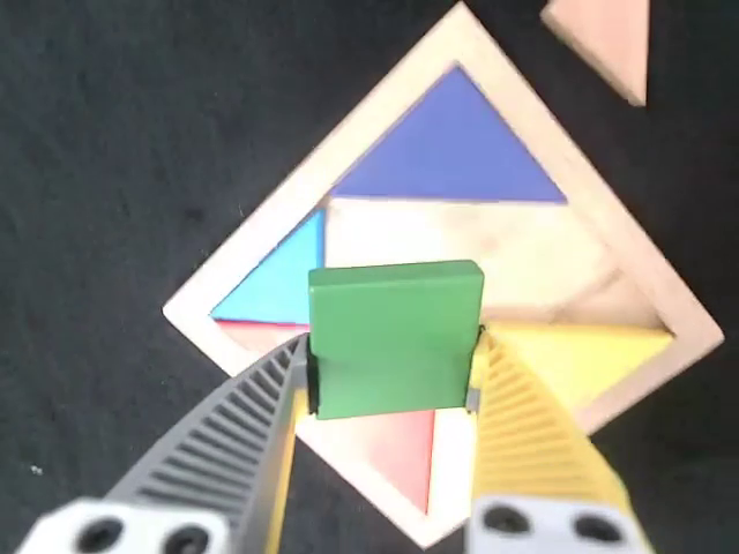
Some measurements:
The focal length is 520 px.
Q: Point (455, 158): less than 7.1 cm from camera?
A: nope
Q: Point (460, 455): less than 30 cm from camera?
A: yep
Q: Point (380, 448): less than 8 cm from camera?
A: nope
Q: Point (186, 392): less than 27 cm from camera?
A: yep
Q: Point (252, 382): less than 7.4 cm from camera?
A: nope
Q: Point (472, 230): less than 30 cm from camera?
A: yep
